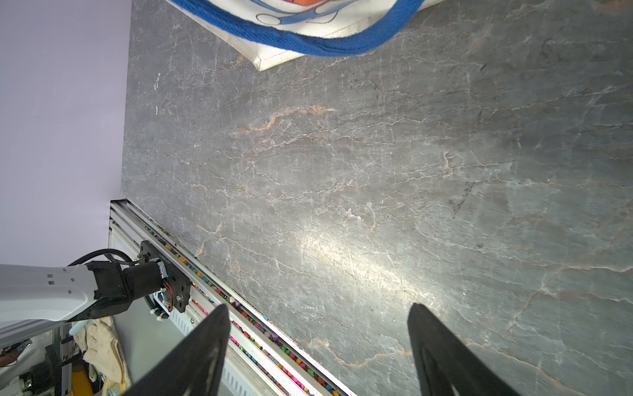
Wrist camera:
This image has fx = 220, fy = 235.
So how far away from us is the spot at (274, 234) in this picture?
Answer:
31.8 cm
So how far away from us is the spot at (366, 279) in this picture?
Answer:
25.1 cm
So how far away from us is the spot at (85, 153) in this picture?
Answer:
54.4 cm
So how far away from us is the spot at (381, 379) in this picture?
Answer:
24.8 cm
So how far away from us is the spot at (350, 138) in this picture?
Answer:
25.1 cm
